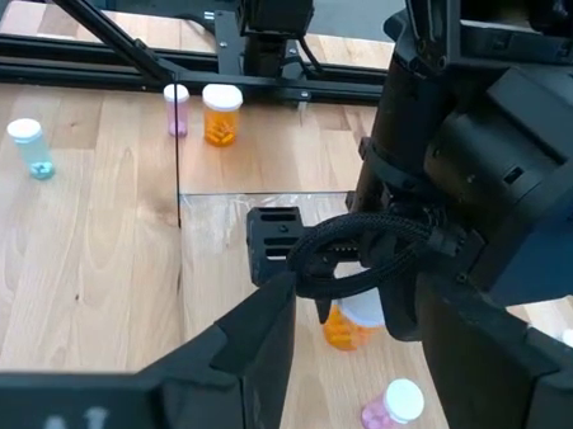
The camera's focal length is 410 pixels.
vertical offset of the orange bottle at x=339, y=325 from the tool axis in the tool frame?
Down: 0.139m.

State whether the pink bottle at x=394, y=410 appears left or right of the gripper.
Right.

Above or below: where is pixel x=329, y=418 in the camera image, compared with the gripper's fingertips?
Below.

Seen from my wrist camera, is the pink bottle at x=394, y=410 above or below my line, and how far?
Down: 0.151m.

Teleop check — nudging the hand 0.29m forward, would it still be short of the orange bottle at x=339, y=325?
No.

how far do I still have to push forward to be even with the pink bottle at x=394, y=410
0.113m.

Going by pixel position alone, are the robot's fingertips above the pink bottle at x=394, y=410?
Yes.

